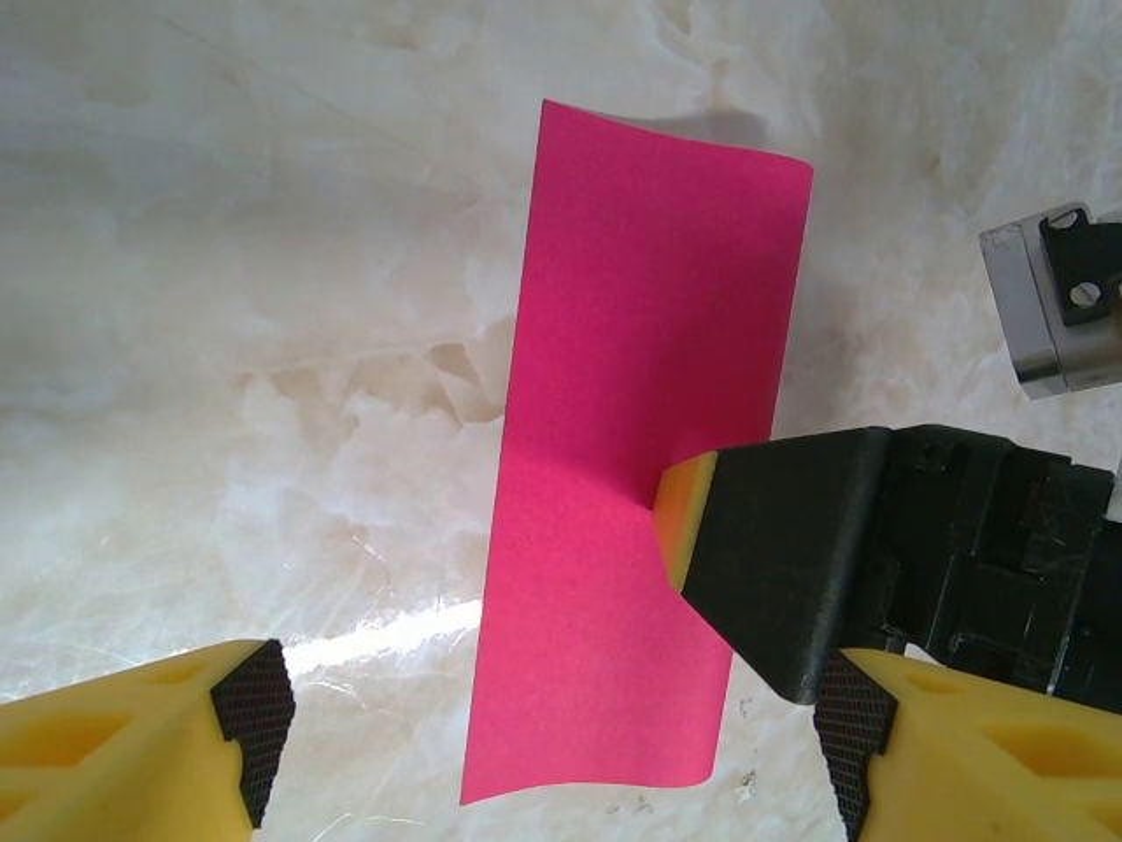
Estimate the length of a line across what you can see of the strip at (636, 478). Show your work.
Physical span ≈ 20.4 cm
Opposite edges: (600, 783), (677, 137)
Span in pixels = √((677 - 600)² + (783 - 137)²) = 651 px
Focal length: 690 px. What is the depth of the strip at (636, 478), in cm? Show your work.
Distance from the camera = focal length · physical span / span in pixels = 690 · 20.4 / 651 = 21.6 cm
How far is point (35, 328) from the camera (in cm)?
11.8
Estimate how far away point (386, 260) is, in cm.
15.3
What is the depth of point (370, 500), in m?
0.16
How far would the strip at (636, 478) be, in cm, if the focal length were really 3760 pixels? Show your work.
Distance from the camera = focal length · physical span / span in pixels = 3760 · 20.4 / 651 = 117.8 cm
